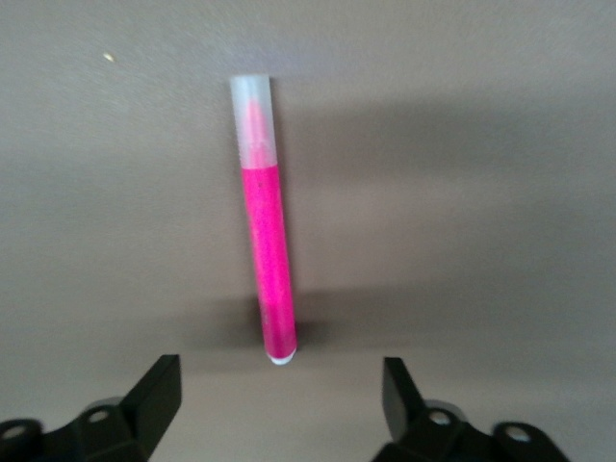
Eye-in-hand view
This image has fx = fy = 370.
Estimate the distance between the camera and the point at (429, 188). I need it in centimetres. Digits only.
15.9

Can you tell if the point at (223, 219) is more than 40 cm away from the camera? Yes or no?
No

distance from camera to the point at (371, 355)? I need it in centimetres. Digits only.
18.9

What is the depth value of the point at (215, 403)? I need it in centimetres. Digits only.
20.3

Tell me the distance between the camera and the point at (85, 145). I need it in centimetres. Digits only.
15.8

